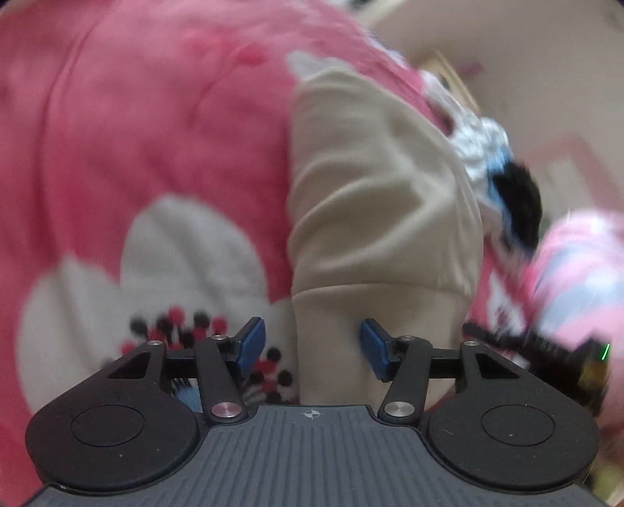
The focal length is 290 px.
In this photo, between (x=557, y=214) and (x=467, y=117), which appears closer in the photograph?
(x=467, y=117)

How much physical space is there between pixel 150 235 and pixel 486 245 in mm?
583

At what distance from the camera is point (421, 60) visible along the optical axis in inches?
52.96

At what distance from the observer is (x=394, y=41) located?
49.98 inches

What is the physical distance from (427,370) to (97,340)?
0.150m

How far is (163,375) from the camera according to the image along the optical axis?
0.241 ft

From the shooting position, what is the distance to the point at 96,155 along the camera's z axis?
13.2 centimetres

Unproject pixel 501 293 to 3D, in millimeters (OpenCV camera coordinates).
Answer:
(390, 77, 502)

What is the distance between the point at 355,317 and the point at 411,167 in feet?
0.345

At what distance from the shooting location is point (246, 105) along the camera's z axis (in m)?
0.224

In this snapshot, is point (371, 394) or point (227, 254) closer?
point (371, 394)

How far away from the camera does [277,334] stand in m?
0.185

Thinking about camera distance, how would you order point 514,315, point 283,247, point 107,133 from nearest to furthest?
point 107,133 → point 283,247 → point 514,315

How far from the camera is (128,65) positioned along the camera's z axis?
0.509ft

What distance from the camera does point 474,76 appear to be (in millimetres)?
1254

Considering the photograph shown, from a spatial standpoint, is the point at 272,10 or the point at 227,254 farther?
the point at 272,10

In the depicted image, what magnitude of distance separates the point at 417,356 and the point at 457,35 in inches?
72.70

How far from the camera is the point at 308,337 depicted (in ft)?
0.494

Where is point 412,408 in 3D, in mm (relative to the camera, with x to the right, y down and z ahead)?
(25, 37, 61)

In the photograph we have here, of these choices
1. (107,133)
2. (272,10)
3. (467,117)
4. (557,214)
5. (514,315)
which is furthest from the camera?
(557,214)

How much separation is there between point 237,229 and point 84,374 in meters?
0.134

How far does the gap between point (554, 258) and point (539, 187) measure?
0.582 m

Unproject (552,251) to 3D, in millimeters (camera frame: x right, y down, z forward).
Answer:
(802, -15, 723)
